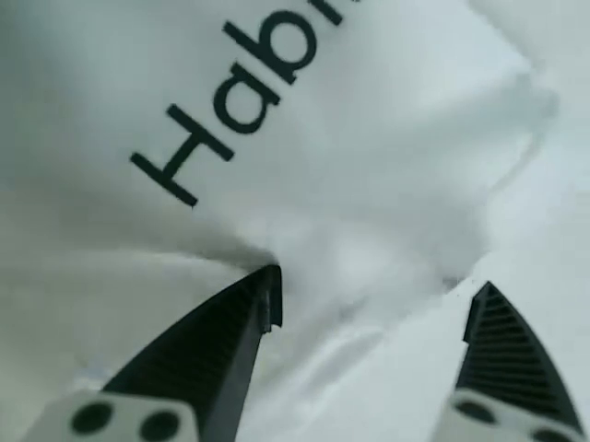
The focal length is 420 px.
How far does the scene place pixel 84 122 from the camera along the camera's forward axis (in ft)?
0.423

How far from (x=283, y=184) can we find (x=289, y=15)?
0.050 m

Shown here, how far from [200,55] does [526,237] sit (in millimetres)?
121

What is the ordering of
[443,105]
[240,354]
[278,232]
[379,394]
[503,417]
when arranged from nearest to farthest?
[503,417] < [240,354] < [443,105] < [278,232] < [379,394]

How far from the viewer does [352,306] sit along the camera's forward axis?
0.544ft

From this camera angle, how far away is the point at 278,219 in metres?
0.145

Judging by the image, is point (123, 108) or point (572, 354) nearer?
point (123, 108)

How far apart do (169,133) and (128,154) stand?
0.63 inches

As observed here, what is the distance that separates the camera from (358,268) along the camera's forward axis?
15.5 centimetres

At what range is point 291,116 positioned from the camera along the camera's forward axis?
0.406 ft

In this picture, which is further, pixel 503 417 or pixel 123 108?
pixel 123 108

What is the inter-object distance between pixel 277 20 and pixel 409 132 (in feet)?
0.161

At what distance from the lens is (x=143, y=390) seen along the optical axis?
3.22 inches

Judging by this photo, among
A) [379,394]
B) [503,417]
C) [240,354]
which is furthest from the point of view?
[379,394]

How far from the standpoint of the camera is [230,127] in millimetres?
127

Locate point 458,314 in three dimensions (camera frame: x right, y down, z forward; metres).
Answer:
(0.066, 0.039, 0.165)

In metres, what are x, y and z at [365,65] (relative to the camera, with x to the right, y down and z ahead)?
(0.021, -0.041, 0.115)

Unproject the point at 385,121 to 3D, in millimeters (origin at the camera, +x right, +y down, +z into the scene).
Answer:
(28, -28, 123)

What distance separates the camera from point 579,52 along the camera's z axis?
0.363 ft

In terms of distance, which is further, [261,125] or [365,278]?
[365,278]

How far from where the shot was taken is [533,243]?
0.145 m

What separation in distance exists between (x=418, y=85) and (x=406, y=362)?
0.398ft
